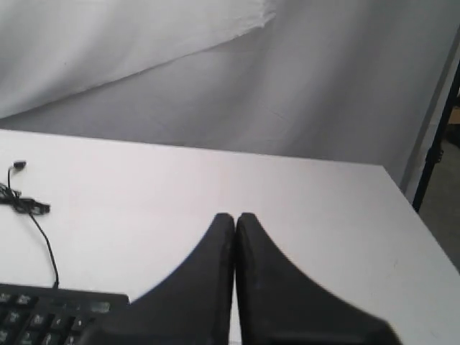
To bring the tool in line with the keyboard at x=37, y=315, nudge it left.
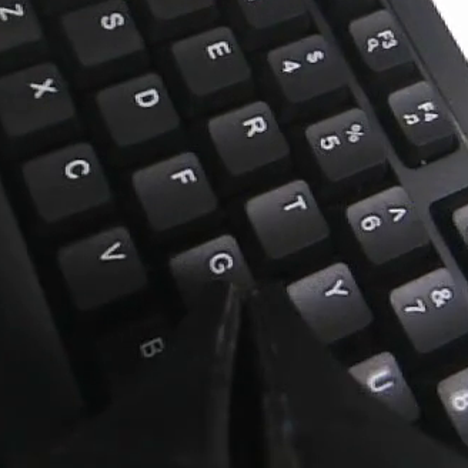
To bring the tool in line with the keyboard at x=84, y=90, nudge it left.
